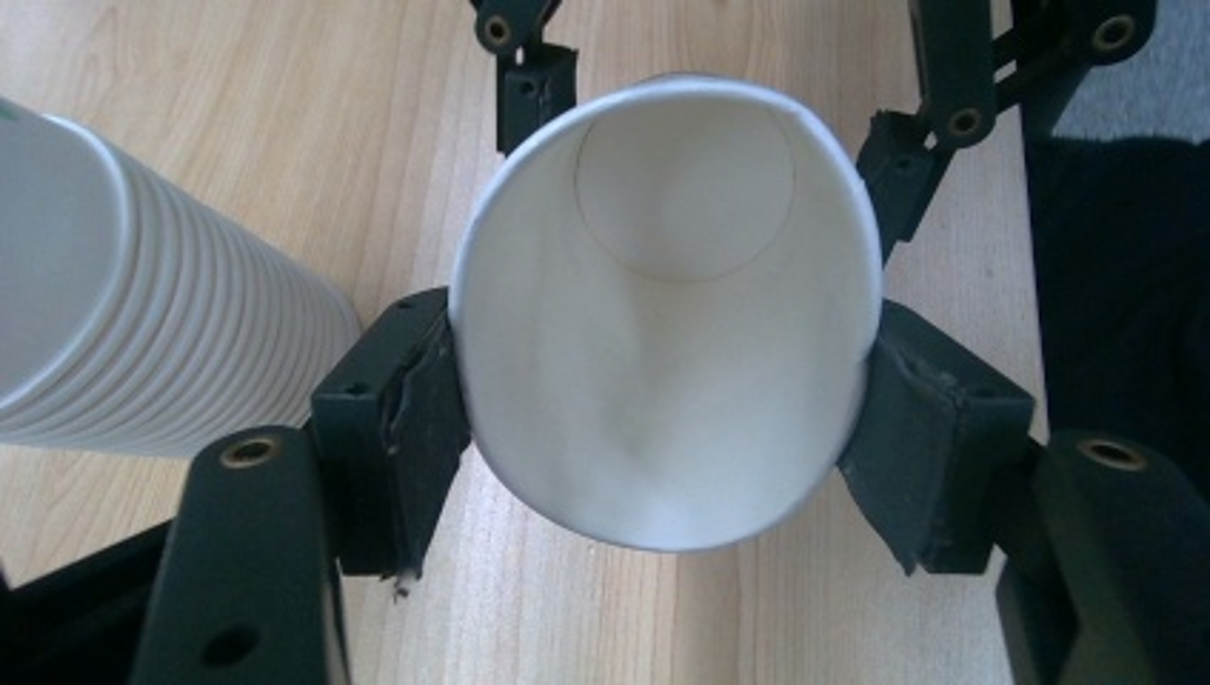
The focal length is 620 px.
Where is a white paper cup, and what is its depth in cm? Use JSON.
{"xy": [666, 295], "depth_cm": 15.0}
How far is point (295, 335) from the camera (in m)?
0.184
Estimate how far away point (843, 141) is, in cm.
21.8
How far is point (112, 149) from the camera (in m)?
0.137
